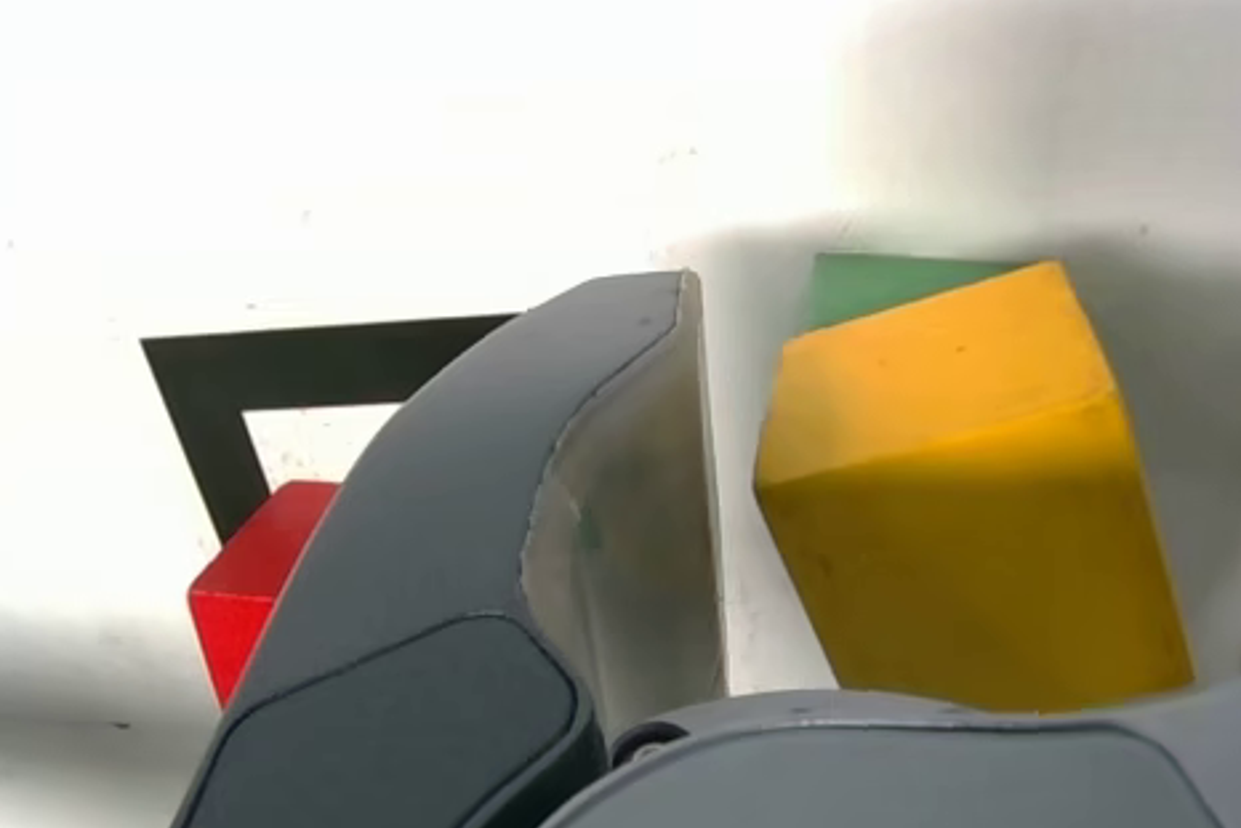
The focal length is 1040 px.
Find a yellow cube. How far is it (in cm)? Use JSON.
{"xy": [949, 472], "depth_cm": 11.5}
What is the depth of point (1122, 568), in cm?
11.7
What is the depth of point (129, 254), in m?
0.210
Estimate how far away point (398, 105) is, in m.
0.187
